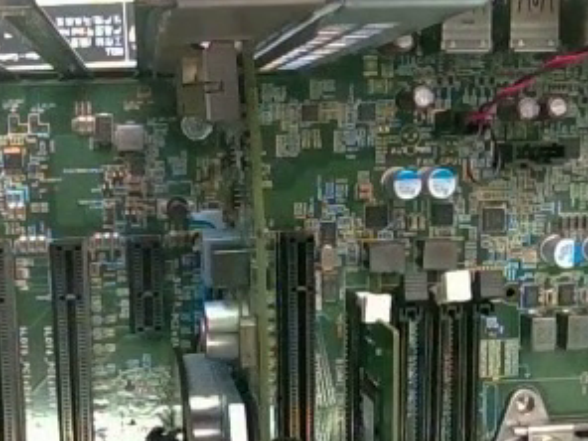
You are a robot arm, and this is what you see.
[request] So how far away from us is pixel <527, 404> in this picture?
[reply] Approximately 236 mm
[request] If you stretched a string from pixel <555, 20> straight to pixel <70, 217>, how long would it be?
[reply] Approximately 137 mm
[request] Tell me how far into the scene pixel <66, 165> sits, measured from the camera.
[reply] Approximately 205 mm
[request] For pixel <479, 116> and pixel <344, 44>, whose distance to the camera is larger?
[reply] Pixel <479, 116>
[request] For this image, is pixel <555, 20> less than 500 mm away from the camera? (yes/no)
[reply] Yes
[request] Tell me how far into the scene pixel <70, 217> sits, measured from the camera.
[reply] Approximately 206 mm
